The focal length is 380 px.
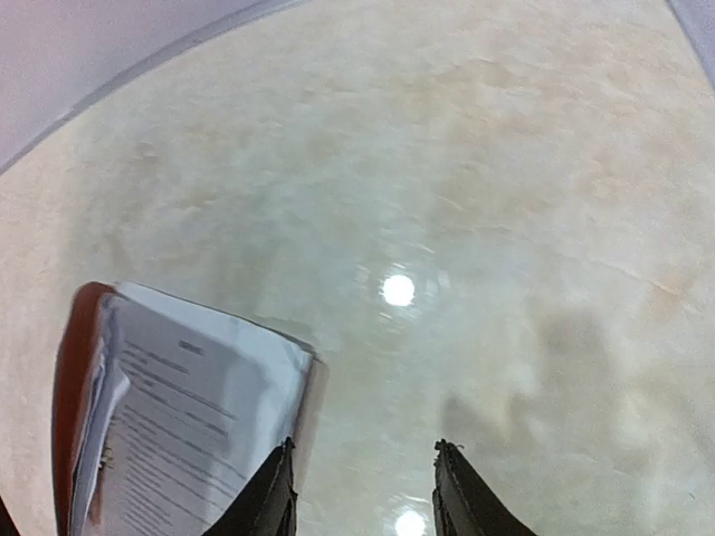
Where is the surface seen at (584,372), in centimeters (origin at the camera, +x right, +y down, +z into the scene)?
(13.7, 6.4, 19.8)

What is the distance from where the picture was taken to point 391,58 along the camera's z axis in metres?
0.261

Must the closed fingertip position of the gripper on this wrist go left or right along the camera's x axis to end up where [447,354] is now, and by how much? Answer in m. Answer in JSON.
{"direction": "right", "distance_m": 0.053}

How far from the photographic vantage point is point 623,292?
0.196 meters

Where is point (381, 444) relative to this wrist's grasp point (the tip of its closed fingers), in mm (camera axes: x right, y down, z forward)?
(13, 63, 137)

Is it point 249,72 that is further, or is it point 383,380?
point 249,72

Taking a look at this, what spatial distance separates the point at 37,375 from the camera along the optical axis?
361 millimetres

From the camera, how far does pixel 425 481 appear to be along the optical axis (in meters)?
0.219

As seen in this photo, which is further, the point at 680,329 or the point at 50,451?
the point at 50,451

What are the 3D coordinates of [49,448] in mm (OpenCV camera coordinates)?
(-406, 238, 344)

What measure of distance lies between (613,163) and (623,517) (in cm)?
23.8

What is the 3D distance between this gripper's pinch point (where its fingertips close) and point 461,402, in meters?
0.144

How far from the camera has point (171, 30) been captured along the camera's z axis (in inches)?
13.43

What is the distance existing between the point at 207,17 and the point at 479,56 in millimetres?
294

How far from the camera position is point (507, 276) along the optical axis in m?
0.220

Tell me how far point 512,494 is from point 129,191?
1.366 feet

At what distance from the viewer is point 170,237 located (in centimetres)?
30.3

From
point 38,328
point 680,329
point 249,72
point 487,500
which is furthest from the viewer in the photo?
point 38,328

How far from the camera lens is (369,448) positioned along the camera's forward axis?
232 mm

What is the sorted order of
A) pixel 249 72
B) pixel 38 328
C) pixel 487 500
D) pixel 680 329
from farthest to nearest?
1. pixel 38 328
2. pixel 249 72
3. pixel 680 329
4. pixel 487 500

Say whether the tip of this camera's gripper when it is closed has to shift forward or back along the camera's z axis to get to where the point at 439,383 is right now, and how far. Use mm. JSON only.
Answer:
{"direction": "forward", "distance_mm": 131}

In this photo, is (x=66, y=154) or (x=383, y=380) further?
(x=66, y=154)

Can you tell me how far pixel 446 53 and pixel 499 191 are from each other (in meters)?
0.116

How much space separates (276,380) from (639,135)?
306 millimetres

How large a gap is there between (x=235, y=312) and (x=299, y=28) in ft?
0.822

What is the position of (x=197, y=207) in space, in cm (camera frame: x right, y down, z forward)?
(-13.5, -5.0, 29.7)

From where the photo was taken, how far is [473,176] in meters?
0.233
